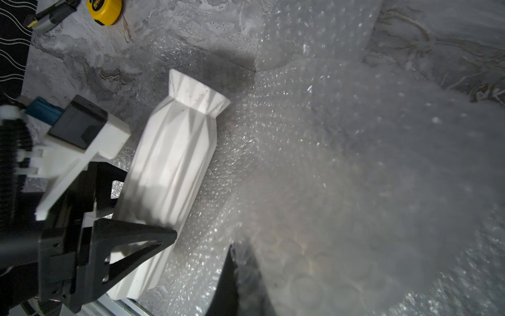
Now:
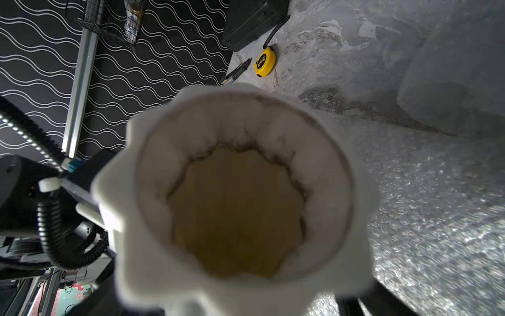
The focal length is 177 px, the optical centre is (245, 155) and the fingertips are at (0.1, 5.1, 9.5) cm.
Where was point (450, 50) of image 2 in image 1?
[288, 14]
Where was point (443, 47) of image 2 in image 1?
[283, 11]
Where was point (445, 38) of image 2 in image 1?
[282, 4]
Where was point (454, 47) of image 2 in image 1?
[290, 12]
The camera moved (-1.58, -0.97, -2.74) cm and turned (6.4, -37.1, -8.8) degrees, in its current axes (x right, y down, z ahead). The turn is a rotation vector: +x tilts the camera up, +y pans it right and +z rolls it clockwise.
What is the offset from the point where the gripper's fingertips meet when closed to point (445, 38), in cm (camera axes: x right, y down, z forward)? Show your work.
Match in image 1: (282, 4)
Lens distortion: small
Without the rotation = (282, 4) rotated by (-6.4, 37.1, 8.8) degrees = (470, -10)
Shift in y = -10 − 38 = -48 px
Pixels from centre = -10 − 155 = -165 px
Depth = (focal length × move down − pixels from centre × move ahead) / shift = (177 × (-0.97) − (-165) × (-2.74)) / (-48) = (-171.69 − 452.1) / (-48) = -623.79 / (-48) = 13.0 cm
Right of the camera ≈ 14.8 cm
Down from the camera ≈ -8.0 cm
Offset = (right, down, depth) − fingertips = (14.8, -8.0, 13.0) − (0.1, 5.1, 9.5) = (14.7, -13.1, 3.5) cm
Is that point where the fingertips would close? no
